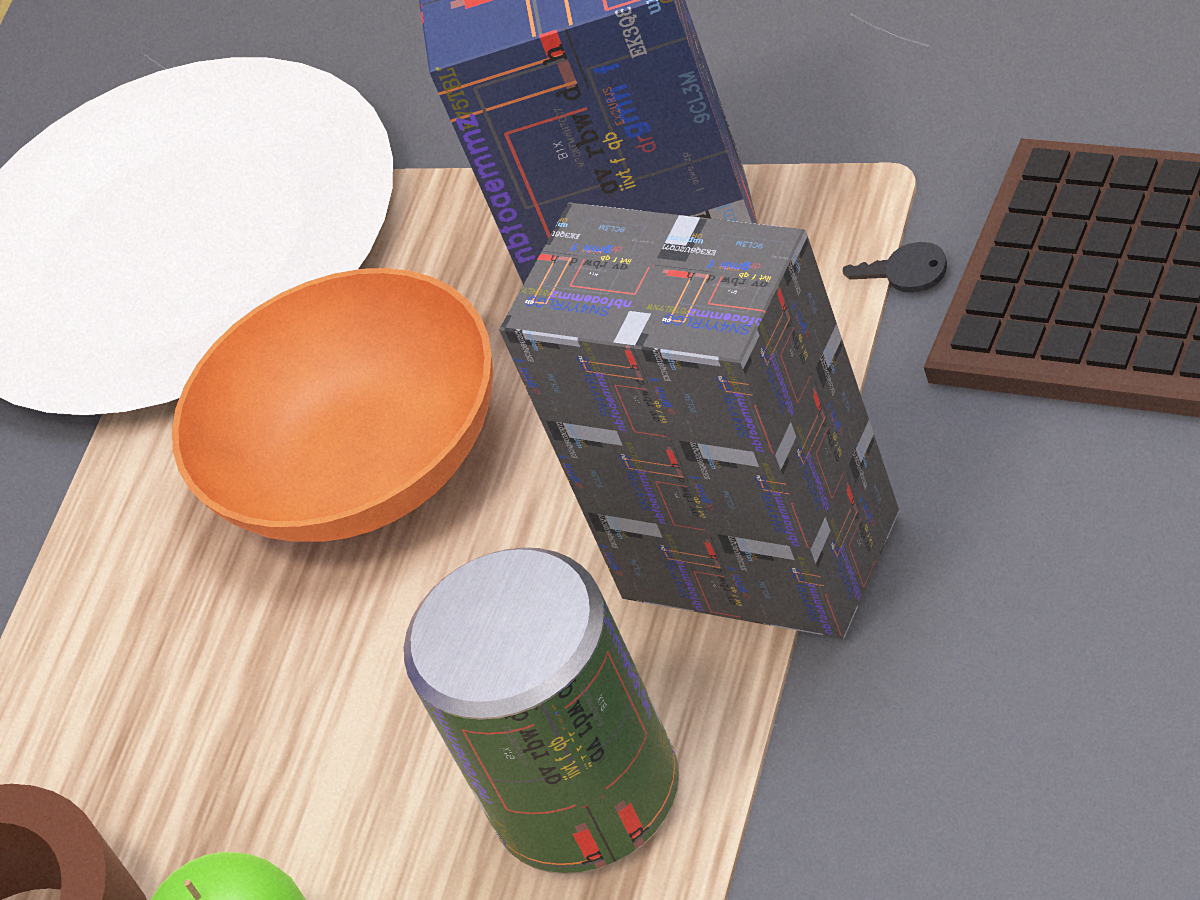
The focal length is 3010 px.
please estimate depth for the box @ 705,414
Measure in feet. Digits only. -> 3.5
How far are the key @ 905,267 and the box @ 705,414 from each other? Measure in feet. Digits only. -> 0.7
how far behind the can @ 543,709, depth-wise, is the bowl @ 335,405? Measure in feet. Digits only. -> 0.9
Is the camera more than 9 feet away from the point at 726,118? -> nope
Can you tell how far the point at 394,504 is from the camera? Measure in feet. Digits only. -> 4.0
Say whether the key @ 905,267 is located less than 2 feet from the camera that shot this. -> nope
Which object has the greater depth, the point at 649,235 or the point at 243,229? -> point at 243,229
